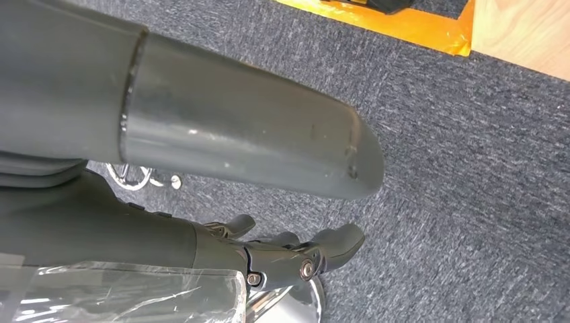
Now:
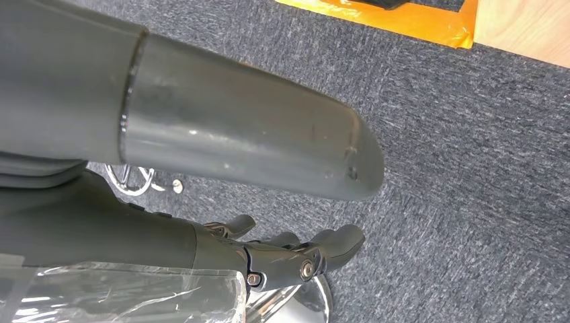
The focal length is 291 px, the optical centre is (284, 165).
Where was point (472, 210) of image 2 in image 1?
[464, 216]
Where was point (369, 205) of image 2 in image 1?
[363, 207]
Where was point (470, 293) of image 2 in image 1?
[460, 297]
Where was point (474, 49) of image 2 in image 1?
[472, 57]
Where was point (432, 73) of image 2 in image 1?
[429, 79]
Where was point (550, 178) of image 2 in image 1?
[541, 187]
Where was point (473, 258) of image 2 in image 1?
[463, 263]
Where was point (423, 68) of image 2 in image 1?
[420, 74]
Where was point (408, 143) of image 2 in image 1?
[404, 147]
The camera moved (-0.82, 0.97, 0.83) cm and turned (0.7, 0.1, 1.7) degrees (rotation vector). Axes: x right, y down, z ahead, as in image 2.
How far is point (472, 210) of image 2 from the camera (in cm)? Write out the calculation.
Match in image 1: (464, 216)
Lens distortion: small
Corrected for the turn = (464, 216) rotated by (-0.7, -0.1, -1.7) degrees = (465, 214)
Parallax in x = 465 - 472 = -7 px, too small to triangulate
Estimated depth: about 57.7 cm
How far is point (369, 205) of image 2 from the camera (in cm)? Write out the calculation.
Match in image 1: (363, 207)
Lens distortion: small
Corrected for the turn = (363, 207) rotated by (-0.7, -0.1, -1.7) degrees = (364, 208)
Parallax in x = 364 - 369 = -5 px, too small to triangulate
Estimated depth: about 68.6 cm
